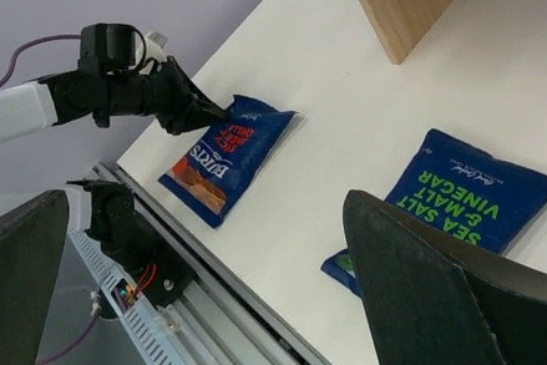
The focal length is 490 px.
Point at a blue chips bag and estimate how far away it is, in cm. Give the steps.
Pixel: (211, 178)
Edges: (187, 204), (272, 108)
Span in the image = √((272 - 187)² + (204 - 108)²) = 128 px
Real span ≈ 18.9 cm
Depth = focal length × real span / span in the image = 490 × 18.9 / 128 = 72.4 cm
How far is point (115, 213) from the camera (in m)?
0.622
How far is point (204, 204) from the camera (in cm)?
69.1
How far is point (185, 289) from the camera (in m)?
0.629
